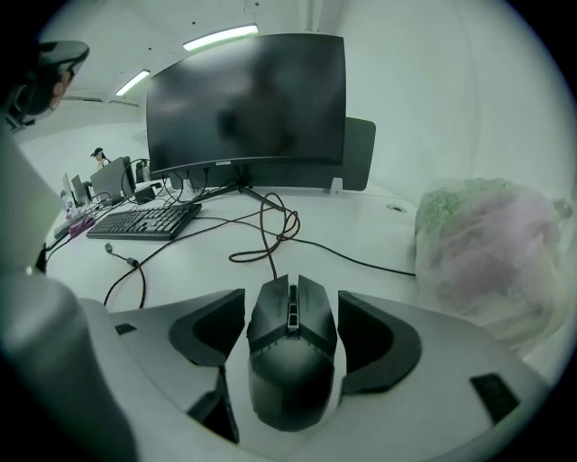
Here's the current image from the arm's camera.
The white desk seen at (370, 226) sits 27.9 centimetres from the camera.
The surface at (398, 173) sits 53.6 centimetres from the camera.
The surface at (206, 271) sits 16.7 centimetres from the camera.
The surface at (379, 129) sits 64.5 centimetres from the camera.
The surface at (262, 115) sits 27.3 centimetres from the camera.
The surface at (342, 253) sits 20.5 centimetres from the camera.
